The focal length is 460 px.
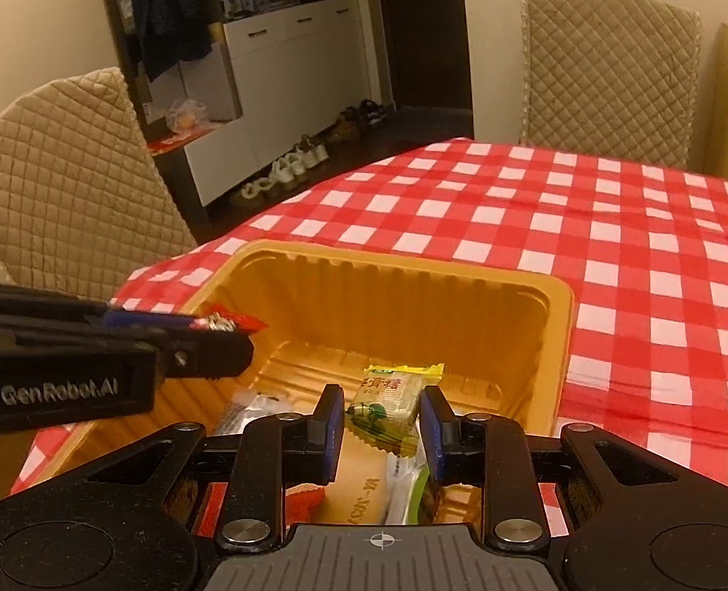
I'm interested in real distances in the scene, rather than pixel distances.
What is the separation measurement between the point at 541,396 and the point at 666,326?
0.172 meters

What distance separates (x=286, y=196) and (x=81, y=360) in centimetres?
227.2

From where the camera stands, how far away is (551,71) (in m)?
0.944

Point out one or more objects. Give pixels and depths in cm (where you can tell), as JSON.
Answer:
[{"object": "yellow-green snack packet", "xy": [386, 403], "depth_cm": 14.5}, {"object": "red candy", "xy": [228, 322]}, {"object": "tray", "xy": [402, 266], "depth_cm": 27.1}]

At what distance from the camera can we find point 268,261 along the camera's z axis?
12.19 inches

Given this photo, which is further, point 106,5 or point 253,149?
point 253,149

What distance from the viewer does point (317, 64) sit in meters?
2.538

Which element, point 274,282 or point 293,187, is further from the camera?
point 293,187

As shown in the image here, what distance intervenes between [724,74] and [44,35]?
245.5 cm

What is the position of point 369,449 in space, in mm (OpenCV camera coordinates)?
(3, 86, 249)

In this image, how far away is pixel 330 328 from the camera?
0.313 m

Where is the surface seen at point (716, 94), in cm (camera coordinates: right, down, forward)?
(94.3, -53.7, 89.1)

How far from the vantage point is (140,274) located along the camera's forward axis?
46.0cm

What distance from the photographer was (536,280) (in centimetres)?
24.2

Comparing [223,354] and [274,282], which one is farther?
[274,282]

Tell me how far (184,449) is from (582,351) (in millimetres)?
267

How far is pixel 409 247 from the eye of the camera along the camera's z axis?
407 mm

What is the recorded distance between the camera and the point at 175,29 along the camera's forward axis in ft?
5.723
